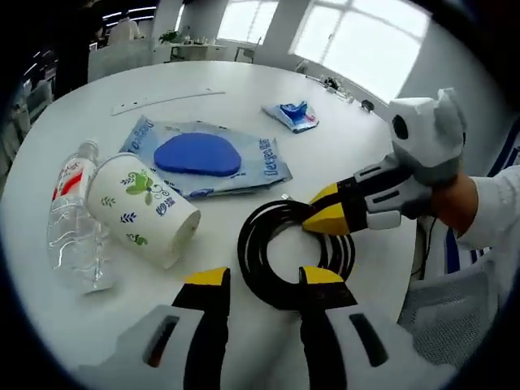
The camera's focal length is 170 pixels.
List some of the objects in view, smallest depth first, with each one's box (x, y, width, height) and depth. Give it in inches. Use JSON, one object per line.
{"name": "white paper cup", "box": [86, 153, 115, 115], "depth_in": 3.4}
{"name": "blue wet wipes pack", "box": [120, 116, 172, 82], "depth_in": 8.0}
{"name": "white plastic strip", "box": [111, 88, 114, 28], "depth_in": 10.7}
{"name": "blue wet wipes pack", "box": [262, 101, 57, 32], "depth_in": 14.9}
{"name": "gray mesh chair", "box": [234, 37, 28, 26], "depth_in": 83.1}

